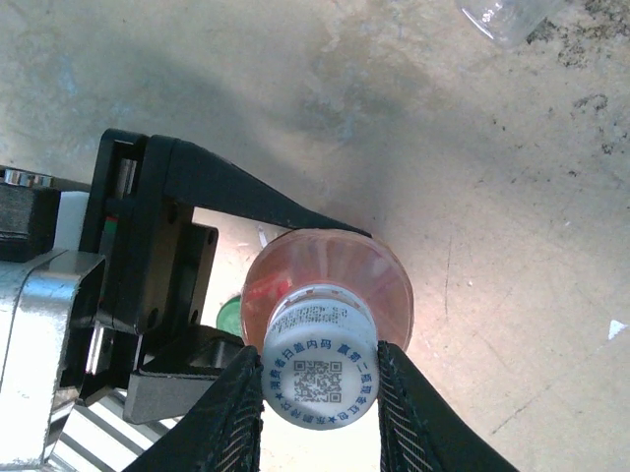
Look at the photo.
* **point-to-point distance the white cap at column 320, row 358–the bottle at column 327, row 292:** 2 cm.
